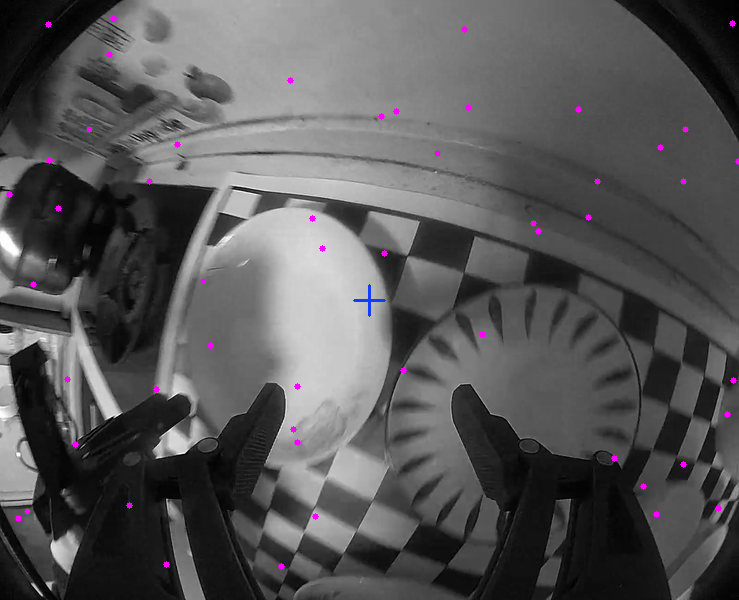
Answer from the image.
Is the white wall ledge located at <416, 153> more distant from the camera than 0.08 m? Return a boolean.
true
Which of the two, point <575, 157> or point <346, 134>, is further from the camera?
point <346, 134>
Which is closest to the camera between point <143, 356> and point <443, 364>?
point <443, 364>
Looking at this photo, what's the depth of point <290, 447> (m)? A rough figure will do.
0.20 m
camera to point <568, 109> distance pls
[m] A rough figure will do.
0.09 m
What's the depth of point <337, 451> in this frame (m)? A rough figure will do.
0.20 m
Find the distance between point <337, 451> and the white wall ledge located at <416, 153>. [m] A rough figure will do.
0.23 m
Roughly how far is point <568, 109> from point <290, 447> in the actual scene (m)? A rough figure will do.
0.28 m
